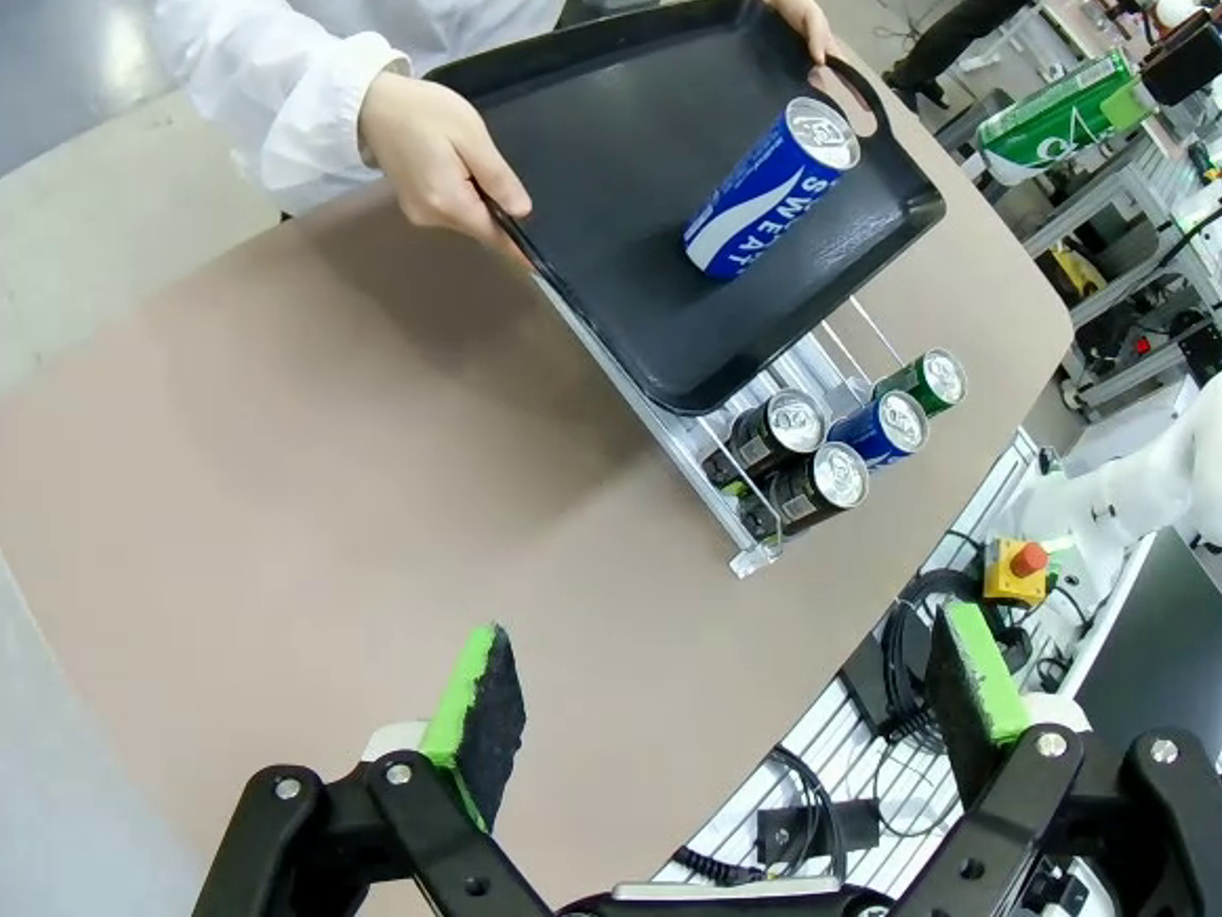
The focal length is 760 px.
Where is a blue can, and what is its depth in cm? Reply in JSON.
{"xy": [804, 154], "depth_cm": 45.3}
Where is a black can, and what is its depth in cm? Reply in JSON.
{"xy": [772, 434], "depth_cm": 54.8}
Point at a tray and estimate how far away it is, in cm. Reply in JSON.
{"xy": [621, 116], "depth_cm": 57.4}
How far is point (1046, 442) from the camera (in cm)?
228.1
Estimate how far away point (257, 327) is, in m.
0.537
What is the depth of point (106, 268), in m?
1.276
